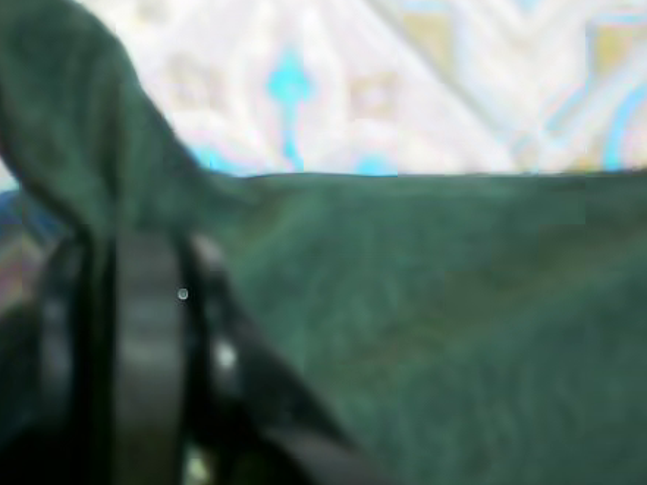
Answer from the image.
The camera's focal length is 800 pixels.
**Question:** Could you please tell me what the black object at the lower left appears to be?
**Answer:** Part of a gripper

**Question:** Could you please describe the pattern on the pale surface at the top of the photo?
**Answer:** Bright blue and tan decorative motifs

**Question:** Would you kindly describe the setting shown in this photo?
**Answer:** A blurry close-up shows green fabric being held in front of a brightly lit, decorated surface.

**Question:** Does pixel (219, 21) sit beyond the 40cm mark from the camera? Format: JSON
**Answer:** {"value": false}

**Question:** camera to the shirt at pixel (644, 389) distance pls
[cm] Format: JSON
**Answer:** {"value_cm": 19.8}

